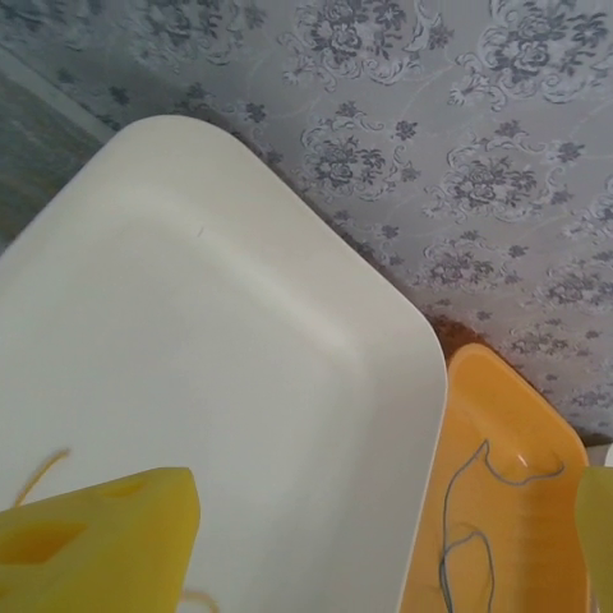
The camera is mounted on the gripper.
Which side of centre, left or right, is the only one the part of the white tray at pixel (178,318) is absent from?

right

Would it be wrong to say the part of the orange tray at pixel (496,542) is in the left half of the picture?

yes

